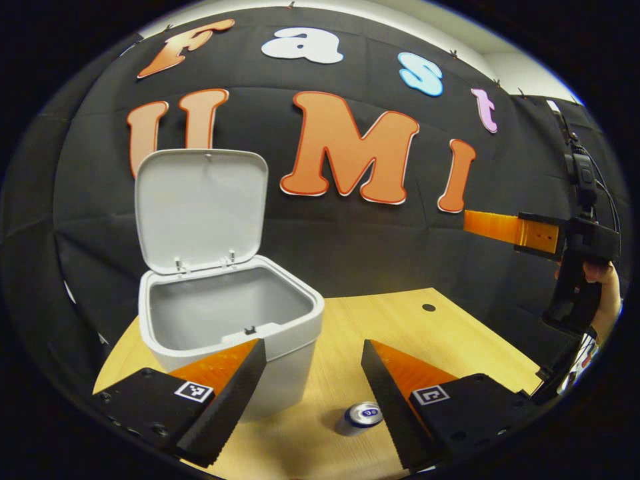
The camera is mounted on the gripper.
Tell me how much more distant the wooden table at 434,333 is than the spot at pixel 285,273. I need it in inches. about 9.0 inches
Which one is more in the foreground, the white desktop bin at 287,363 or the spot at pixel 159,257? the white desktop bin at 287,363
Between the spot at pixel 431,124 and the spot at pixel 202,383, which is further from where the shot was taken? the spot at pixel 431,124
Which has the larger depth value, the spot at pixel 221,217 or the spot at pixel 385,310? the spot at pixel 385,310
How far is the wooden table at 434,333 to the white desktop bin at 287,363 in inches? about 22.1 inches
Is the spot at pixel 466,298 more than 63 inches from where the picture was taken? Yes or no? no
